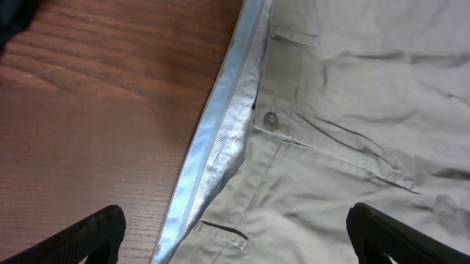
**Horizontally, is the gripper on the left of the trousers @ (360,138)?**
yes

**Moving the trousers @ (360,138) toward the button @ (272,120): is that a move to the left or to the right in this view?**
left

